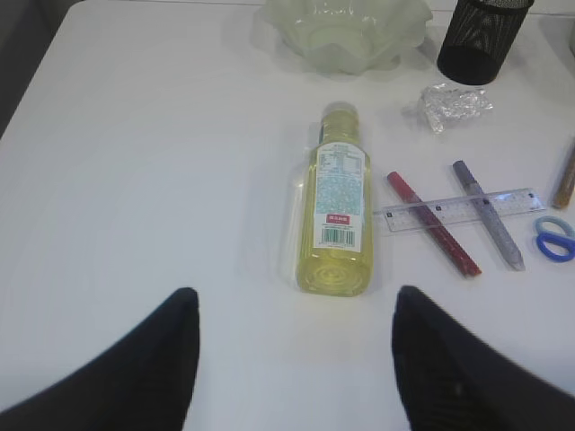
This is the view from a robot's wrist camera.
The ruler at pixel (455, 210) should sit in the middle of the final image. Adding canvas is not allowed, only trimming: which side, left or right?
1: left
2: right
1: left
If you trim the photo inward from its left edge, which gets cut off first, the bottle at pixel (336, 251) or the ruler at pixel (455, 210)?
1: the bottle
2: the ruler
1: the bottle
